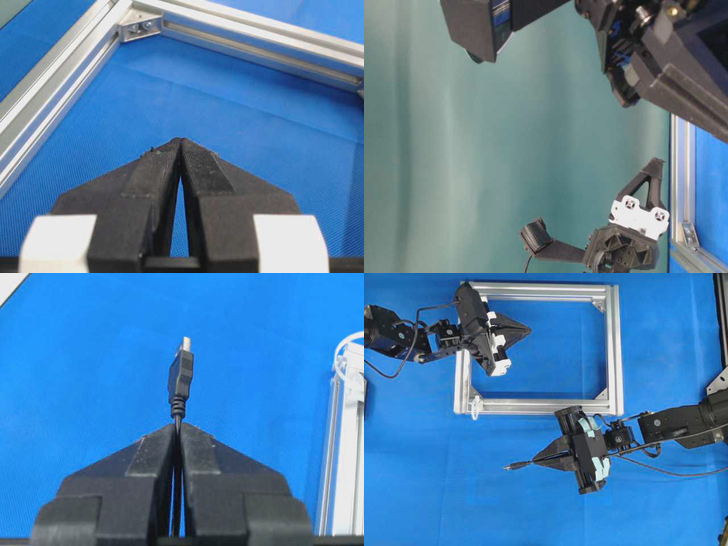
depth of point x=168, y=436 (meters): 0.132
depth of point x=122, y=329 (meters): 0.323
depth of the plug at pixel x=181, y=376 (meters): 0.149
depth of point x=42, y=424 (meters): 0.268
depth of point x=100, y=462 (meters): 0.104
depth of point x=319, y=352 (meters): 0.330
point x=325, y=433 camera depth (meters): 0.284
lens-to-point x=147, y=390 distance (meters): 0.292
